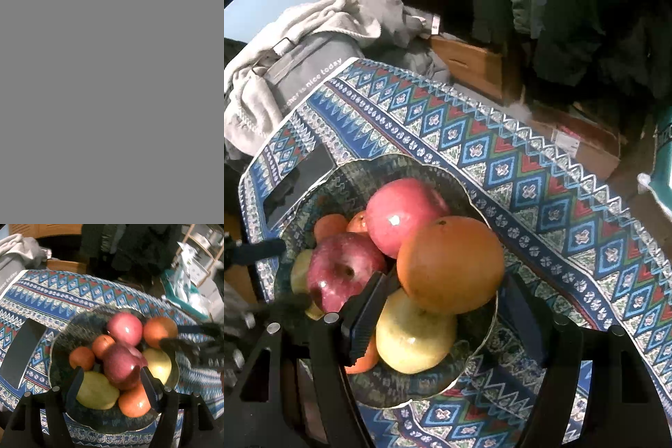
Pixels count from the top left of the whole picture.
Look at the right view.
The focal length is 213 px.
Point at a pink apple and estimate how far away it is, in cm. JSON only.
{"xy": [402, 220], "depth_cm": 15.6}
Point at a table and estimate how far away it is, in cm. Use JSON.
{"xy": [574, 192], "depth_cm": 18.4}
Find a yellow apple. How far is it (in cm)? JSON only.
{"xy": [416, 344], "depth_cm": 13.0}
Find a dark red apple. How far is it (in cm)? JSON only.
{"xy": [344, 269], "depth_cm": 14.3}
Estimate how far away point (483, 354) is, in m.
0.155
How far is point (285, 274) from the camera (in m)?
0.194
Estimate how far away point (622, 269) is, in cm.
14.0
